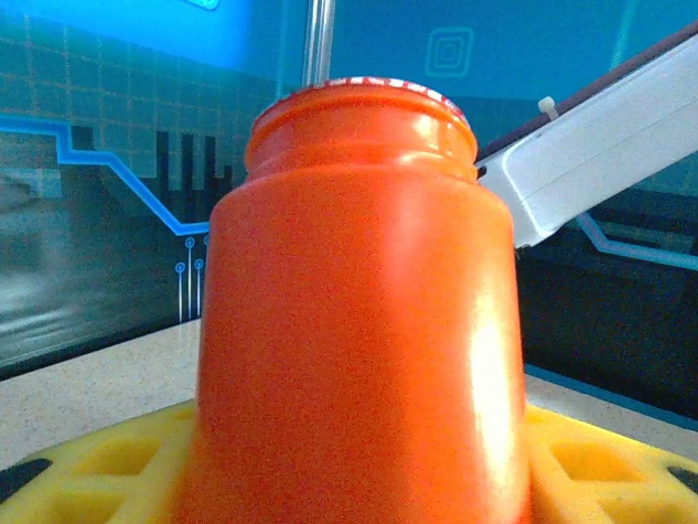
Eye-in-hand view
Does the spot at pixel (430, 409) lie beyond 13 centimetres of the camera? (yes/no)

no

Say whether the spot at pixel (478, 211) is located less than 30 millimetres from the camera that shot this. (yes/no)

no

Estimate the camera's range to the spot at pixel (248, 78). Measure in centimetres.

72.3 centimetres

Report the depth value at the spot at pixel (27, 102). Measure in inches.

18.5 inches

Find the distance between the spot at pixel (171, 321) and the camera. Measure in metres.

0.699 metres

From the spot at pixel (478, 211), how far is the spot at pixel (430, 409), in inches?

1.1 inches

